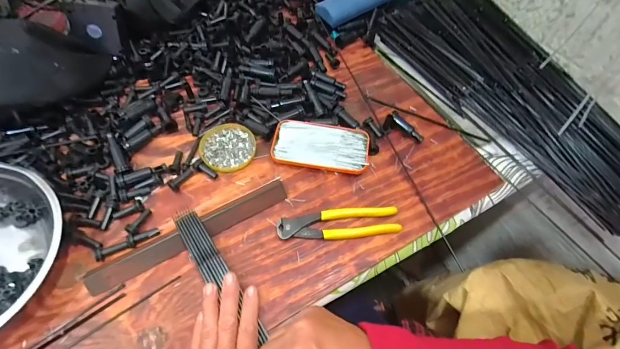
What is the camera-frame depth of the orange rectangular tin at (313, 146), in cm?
50.6
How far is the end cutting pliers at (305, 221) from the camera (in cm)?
44.1
